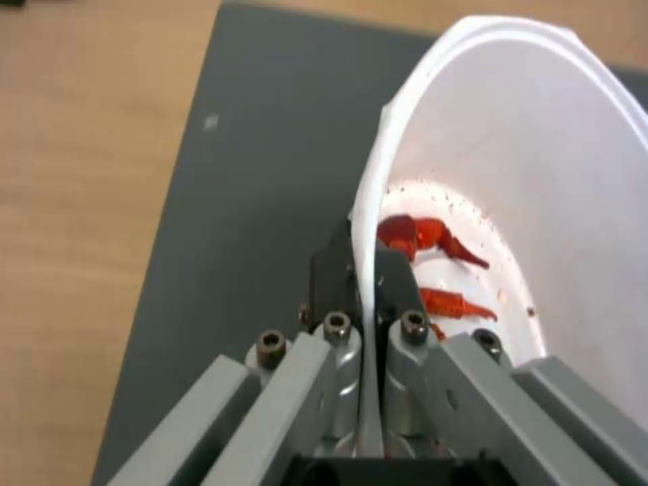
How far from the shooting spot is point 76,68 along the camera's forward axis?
331mm

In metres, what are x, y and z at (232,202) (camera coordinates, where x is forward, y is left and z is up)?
(0.284, 0.078, 0.028)

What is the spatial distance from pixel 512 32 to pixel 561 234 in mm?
108

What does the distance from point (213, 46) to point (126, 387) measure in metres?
0.28

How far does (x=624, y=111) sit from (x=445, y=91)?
9.6 centimetres

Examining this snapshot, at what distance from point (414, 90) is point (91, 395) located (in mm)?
243

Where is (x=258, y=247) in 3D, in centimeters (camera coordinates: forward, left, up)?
(27.0, 5.3, -0.1)

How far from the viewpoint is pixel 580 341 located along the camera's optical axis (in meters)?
0.21

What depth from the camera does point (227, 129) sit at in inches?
12.43

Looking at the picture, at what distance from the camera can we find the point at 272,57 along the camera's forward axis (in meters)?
0.36

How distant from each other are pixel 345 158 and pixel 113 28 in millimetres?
284

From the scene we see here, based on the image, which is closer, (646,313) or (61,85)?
(646,313)

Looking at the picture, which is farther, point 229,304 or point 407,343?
point 229,304

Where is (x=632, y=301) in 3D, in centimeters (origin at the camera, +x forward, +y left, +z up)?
(18.9, -18.0, -2.4)

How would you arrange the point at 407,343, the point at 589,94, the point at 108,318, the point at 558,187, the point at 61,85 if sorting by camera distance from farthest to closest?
the point at 61,85 > the point at 108,318 > the point at 558,187 > the point at 589,94 > the point at 407,343

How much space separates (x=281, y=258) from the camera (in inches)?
10.54

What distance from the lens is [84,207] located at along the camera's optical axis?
27.1 cm

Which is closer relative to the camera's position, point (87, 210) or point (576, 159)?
point (576, 159)

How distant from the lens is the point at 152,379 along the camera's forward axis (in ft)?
0.74

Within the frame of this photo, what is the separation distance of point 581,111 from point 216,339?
252 millimetres

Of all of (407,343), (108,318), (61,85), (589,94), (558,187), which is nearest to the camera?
(407,343)

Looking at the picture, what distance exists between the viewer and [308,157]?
1.022 feet

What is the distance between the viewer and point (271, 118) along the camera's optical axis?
32.7cm
